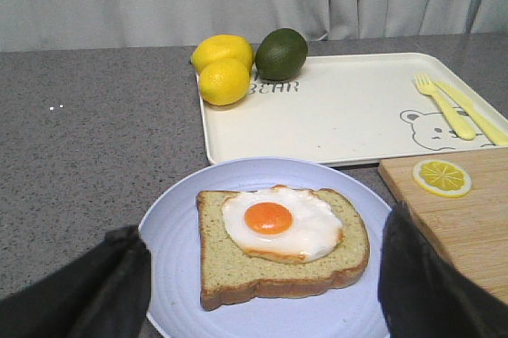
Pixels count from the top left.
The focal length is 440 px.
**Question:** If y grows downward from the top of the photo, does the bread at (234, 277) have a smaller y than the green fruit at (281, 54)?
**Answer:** No

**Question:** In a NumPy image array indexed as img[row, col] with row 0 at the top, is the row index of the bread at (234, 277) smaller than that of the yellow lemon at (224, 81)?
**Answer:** No

